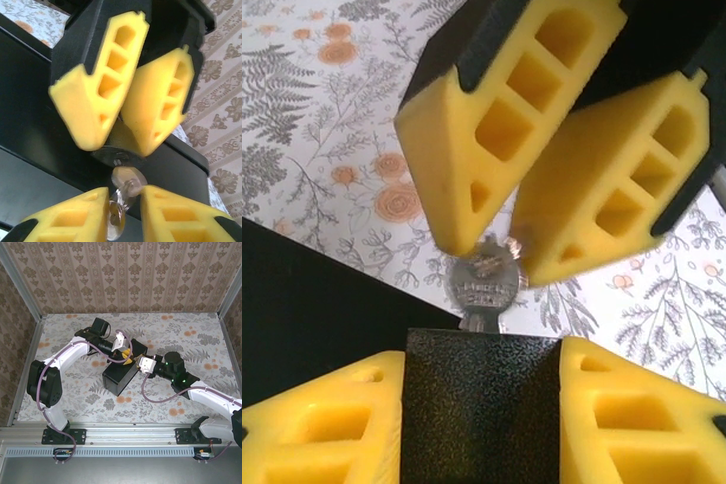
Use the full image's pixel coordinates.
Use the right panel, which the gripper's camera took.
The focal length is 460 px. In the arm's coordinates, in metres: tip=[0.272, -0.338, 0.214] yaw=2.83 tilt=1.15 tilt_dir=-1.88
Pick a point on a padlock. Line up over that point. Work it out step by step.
Padlock: pixel (482, 388)
Where the gripper would land: (477, 369)
Error right in the picture ≈ 0.001 m
Error up in the picture ≈ -0.006 m
Picture right, in the arm's axes = (cos(yaw), sin(yaw)) = (cos(2.83), sin(2.83)) = (-0.952, 0.307)
Picture up, in the arm's axes = (-sin(yaw), cos(yaw)) = (-0.307, -0.952)
Move = error right · picture right + error up · picture up = 0.001 · (-0.952, 0.307) + (-0.006) · (-0.307, -0.952) = (0.001, 0.006) m
Target = tip + move = (0.272, -0.338) + (0.001, 0.006) = (0.273, -0.332) m
Length of the move = √(0.001² + 0.006²) = 0.006 m
Lined up before moving (within 0.02 m)? 0.006 < 0.02, so yes
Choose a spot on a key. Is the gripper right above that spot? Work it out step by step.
Key: pixel (484, 280)
Where the gripper would land: (477, 369)
Error right in the picture ≈ 0.002 m
Error up in the picture ≈ 0.016 m
Picture right, in the arm's axes = (cos(yaw), sin(yaw)) = (cos(2.83), sin(2.83)) = (-0.952, 0.307)
Picture up, in the arm's axes = (-sin(yaw), cos(yaw)) = (-0.307, -0.952)
Move = error right · picture right + error up · picture up = 0.002 · (-0.952, 0.307) + 0.016 · (-0.307, -0.952) = (-0.007, -0.015) m
Target = tip + move = (0.272, -0.338) + (-0.007, -0.015) = (0.265, -0.353) m
Length of the move = √((-0.007)² + (-0.015)²) = 0.017 m
Lined up (within 0.02 m)? 0.017 < 0.02, so yes
